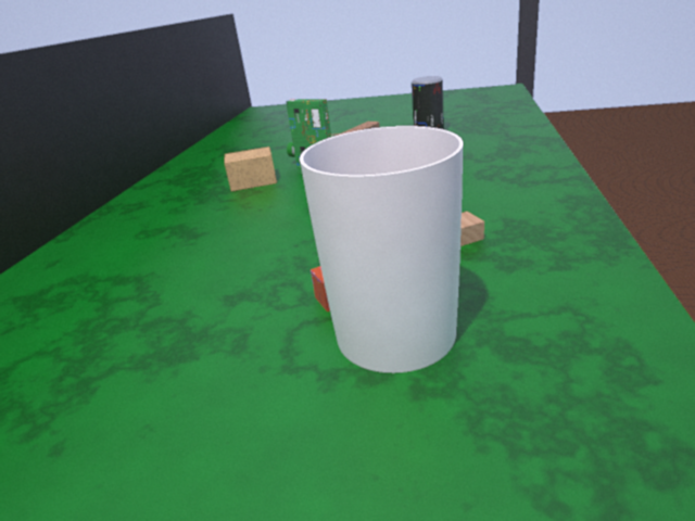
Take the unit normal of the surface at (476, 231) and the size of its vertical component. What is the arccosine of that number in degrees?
90 degrees
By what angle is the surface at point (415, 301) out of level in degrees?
87 degrees
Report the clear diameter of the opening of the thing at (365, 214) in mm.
127 mm
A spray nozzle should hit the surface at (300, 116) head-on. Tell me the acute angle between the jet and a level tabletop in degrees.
0 degrees
